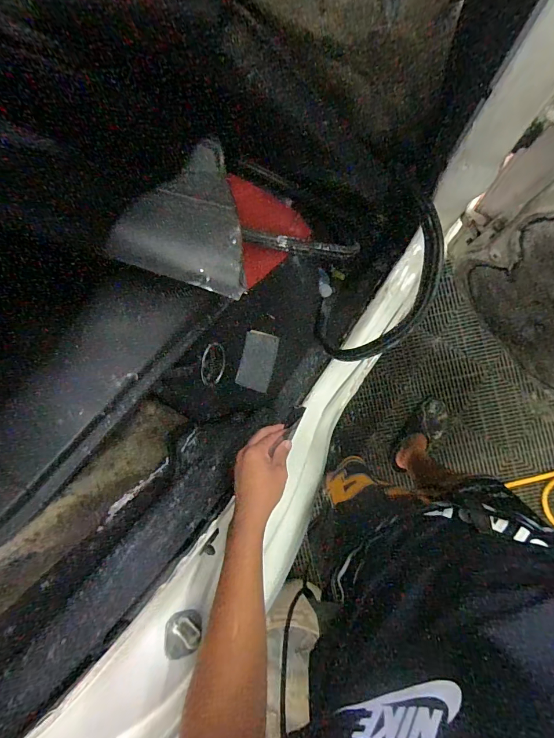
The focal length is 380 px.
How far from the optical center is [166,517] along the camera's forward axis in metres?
0.53

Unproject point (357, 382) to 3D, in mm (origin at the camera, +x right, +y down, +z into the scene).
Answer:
(220, 35, 1020)

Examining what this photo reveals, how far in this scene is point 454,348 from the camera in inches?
49.90

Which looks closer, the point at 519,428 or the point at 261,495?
the point at 261,495

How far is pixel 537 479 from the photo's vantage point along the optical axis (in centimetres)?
121.8

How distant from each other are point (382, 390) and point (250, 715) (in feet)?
3.35

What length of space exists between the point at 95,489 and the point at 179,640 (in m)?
0.23

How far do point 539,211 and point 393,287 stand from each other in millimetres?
437

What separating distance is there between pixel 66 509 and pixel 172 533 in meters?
0.14

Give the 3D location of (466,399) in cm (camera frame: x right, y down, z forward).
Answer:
(63.8, 10.3, 126.5)

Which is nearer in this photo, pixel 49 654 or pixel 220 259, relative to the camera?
pixel 49 654

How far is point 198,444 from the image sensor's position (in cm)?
68.5

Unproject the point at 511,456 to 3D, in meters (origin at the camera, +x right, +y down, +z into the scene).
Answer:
(0.776, 0.290, 1.239)

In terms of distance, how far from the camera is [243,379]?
0.79m

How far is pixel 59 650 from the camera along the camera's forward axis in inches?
14.91

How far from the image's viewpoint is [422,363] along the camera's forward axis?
1276 mm

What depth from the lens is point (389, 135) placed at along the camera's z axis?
0.78m

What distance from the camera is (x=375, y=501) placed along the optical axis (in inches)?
23.87

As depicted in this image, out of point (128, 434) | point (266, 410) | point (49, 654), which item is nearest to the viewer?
point (49, 654)

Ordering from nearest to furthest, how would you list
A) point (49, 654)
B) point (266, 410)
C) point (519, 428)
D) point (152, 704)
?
point (49, 654)
point (152, 704)
point (266, 410)
point (519, 428)

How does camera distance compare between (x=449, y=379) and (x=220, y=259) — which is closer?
(x=220, y=259)

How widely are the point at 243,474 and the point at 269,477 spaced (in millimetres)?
36

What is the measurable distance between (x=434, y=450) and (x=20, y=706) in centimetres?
115.0
